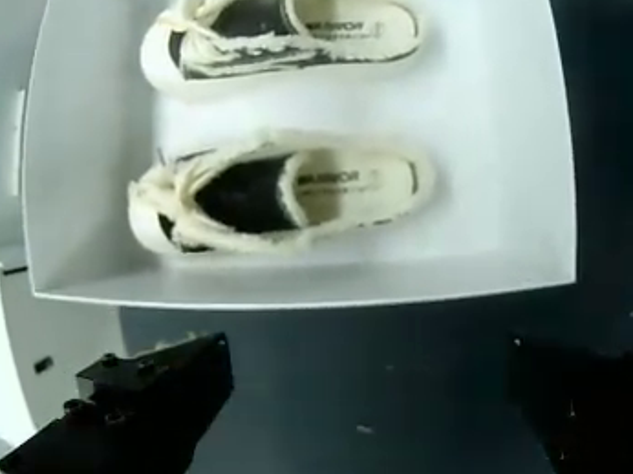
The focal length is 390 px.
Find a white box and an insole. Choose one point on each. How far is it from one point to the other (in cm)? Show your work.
White box: pixel (476, 99), depth ≈ 33.8 cm
Insole: pixel (366, 187), depth ≈ 31.3 cm
Offset across the image ≈ 13.1 cm
Depth offset = 33.8 − 31.3 = 2.5 cm
Straight-line distance = √(offset across the image² + depth offset²) = √(13.1² + 2.5²) = 13.3 cm
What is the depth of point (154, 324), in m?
0.34
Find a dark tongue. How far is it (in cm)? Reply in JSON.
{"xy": [240, 196], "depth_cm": 27.3}
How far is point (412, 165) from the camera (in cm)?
31.1
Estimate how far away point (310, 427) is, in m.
0.34
